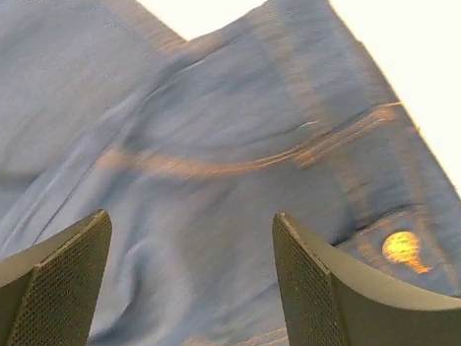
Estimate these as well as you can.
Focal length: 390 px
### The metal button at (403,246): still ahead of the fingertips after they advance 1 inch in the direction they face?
Yes.

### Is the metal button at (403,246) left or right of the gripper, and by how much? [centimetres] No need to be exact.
15 centimetres right.

